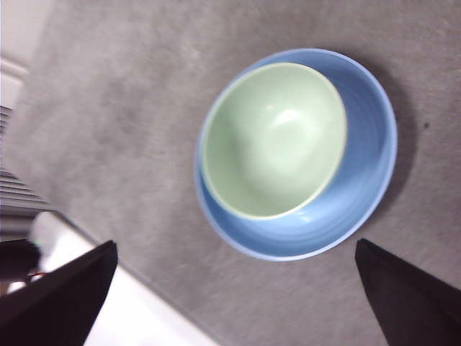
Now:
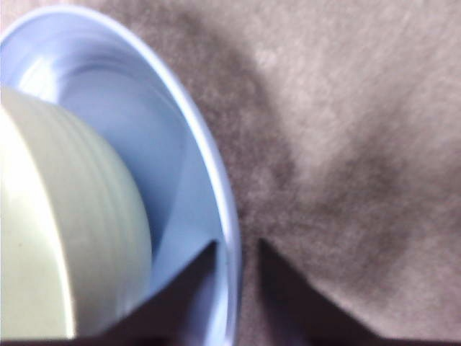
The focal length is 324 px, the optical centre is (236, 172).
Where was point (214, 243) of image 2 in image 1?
on the gripper
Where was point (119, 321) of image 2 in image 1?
on the gripper
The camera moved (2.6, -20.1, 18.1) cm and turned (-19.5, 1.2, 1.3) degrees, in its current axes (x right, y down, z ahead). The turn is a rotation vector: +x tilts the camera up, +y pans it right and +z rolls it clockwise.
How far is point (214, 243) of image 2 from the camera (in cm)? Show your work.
Match in image 1: it moves with the camera, so can't triangulate
Estimated depth ≈ 11.5 cm
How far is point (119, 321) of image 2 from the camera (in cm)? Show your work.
Match in image 1: it moves with the camera, so can't triangulate
Estimated depth ≈ 7.2 cm
